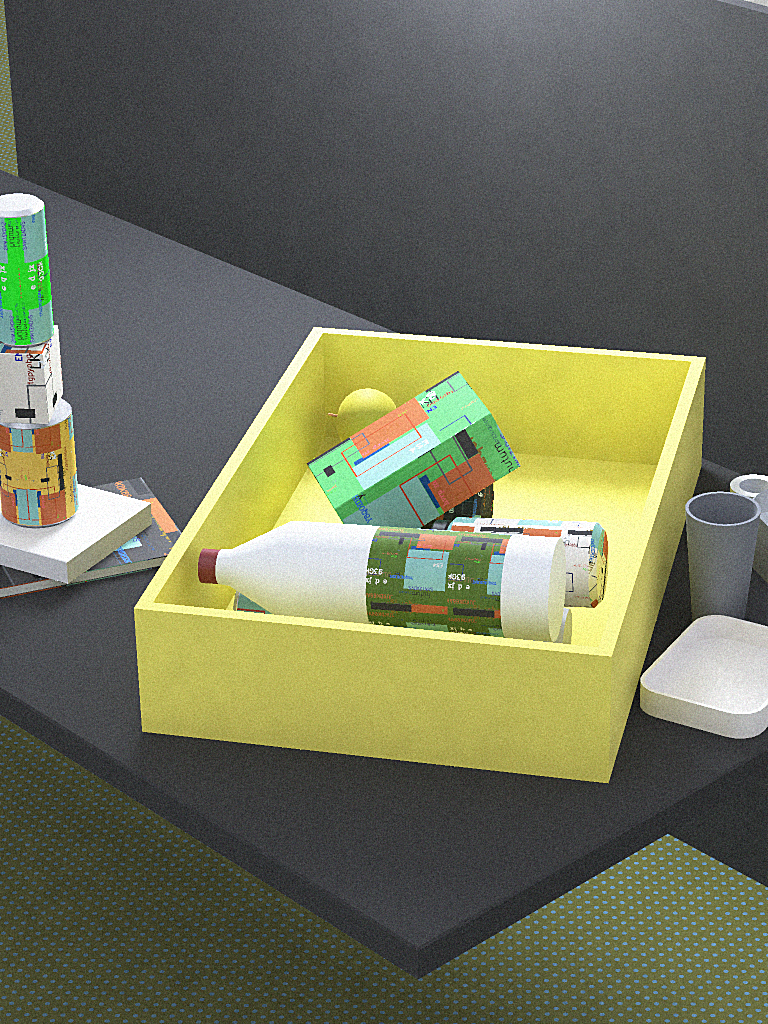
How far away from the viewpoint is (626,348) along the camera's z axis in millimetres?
3152

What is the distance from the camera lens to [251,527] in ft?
8.437

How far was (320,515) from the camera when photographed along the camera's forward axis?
2.673 metres

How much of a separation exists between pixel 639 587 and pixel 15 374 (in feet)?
2.020

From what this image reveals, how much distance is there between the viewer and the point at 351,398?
271.3 centimetres

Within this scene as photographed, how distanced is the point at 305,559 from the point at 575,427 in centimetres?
53.7

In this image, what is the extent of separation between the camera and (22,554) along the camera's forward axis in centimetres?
255.4

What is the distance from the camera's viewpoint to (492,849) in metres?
2.161

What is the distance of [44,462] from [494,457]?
0.424 m

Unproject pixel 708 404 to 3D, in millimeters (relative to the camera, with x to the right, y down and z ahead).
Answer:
(365, -121, 3083)

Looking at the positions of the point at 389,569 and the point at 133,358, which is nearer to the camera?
the point at 389,569

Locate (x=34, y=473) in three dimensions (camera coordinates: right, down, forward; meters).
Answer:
(-0.327, -0.036, 2.559)

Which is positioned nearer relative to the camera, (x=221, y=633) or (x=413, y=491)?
(x=221, y=633)

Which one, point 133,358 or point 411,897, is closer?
point 411,897

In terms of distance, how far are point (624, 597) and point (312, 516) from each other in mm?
484

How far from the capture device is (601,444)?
2.763m

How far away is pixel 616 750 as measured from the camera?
7.472ft

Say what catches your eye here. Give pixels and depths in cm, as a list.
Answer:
- bottle (401,578): 228.7 cm
